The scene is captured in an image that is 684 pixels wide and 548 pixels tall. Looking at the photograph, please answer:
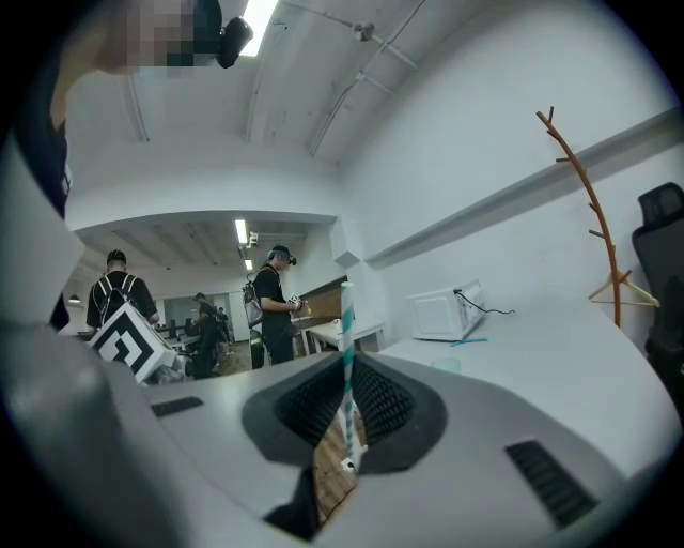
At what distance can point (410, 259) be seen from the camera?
4.883 ft

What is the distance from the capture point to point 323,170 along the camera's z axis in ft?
6.699

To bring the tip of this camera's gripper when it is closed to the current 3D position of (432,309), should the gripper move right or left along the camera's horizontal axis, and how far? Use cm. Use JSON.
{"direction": "right", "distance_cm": 43.1}

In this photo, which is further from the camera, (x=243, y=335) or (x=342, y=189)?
(x=243, y=335)

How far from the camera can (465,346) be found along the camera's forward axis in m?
0.559

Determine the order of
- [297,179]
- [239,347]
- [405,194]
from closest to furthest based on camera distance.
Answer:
[405,194] → [297,179] → [239,347]

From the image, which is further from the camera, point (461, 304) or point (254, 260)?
point (254, 260)

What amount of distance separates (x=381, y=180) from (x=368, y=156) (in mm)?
423

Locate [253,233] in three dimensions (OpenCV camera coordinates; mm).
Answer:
(-1937, -811, 3106)

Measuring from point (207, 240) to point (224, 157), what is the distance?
11.536ft

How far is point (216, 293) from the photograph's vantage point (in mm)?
4920

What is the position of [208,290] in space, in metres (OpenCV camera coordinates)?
(-4.912, 0.667, 4.783)

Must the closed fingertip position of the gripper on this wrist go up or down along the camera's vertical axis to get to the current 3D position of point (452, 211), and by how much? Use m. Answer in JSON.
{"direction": "up", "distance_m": 0.476}

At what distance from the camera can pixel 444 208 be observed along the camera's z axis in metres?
1.017

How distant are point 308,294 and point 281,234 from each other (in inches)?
66.43

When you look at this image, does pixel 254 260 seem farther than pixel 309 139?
Yes

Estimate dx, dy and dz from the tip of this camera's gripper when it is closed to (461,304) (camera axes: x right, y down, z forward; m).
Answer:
(0.539, 0.096, 0.534)

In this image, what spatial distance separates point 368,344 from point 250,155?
279.1 centimetres

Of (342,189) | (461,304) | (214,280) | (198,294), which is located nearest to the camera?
(461,304)

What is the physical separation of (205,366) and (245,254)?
3.142 meters

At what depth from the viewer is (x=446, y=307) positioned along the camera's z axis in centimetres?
65.4

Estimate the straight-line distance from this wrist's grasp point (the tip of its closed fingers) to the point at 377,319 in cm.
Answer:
178.8

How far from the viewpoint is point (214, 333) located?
211.6 centimetres

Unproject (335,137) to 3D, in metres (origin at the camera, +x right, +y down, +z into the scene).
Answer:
(-0.134, -1.776, 1.764)

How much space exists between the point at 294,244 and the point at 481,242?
4581 mm

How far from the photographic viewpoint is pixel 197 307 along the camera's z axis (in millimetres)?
2819

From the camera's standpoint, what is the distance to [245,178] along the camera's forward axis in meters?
1.504
